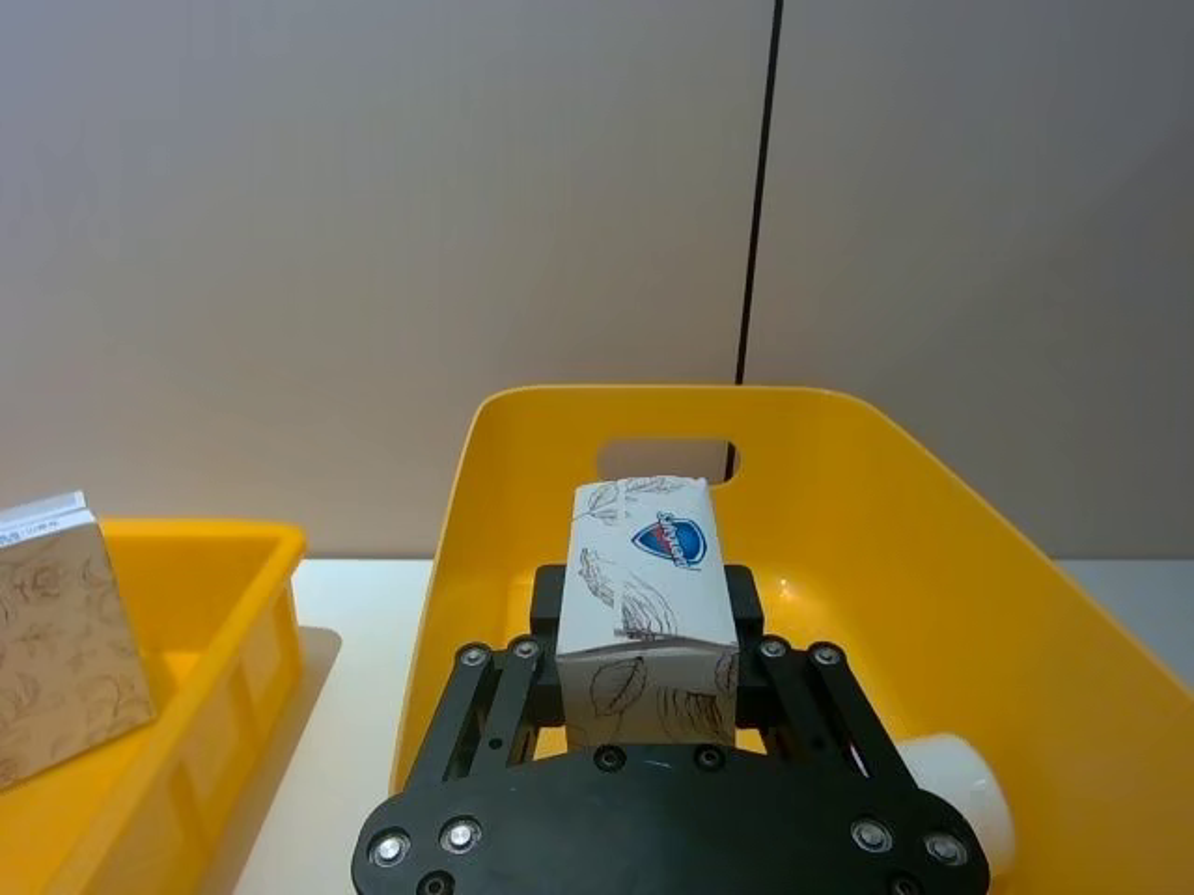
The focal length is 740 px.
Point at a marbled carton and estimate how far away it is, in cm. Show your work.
Location: (646, 593)
Endpoints: (560, 611), (729, 609)
Apparent size = sqrt((729 - 560)^2 + (611 - 609)^2) = 169 px
True size: about 3.5 cm
Depth = focal length * true size / apparent size = 740 * 3.5 / 169 = 15.3 cm
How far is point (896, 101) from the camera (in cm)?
34.9
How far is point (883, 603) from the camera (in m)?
0.345
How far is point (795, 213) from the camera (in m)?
0.370
